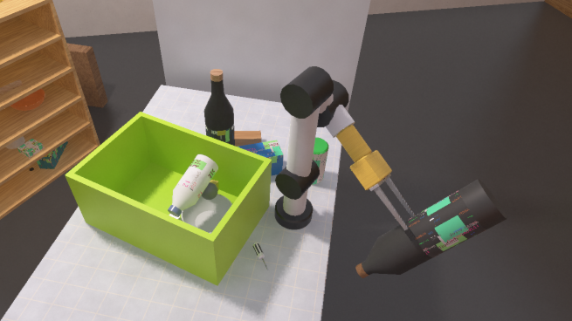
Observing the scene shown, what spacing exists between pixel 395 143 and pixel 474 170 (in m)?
0.432

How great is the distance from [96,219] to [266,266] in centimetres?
42.0

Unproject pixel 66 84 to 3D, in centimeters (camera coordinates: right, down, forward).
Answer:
(-104.7, -36.5, 199.8)

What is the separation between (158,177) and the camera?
115.6cm

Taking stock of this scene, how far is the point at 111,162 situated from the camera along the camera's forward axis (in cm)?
103.1

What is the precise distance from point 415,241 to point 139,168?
73.7 centimetres

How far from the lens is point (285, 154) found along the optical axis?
4.123 feet

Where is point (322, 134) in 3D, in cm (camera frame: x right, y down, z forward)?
(11.4, -8.1, 133.3)

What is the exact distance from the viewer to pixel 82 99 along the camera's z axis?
2010mm

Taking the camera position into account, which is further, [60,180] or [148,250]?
[60,180]

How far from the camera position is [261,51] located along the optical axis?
1392 millimetres

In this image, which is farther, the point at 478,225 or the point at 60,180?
the point at 60,180

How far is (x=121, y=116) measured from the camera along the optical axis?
242.9 cm

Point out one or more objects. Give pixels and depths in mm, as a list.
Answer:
- block (247, 137): 1252 mm
- bowl (207, 213): 1073 mm
- bottle (192, 184): 958 mm

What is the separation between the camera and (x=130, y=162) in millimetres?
1104

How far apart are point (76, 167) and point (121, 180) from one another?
0.165 meters

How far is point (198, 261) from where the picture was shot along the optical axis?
0.900 metres
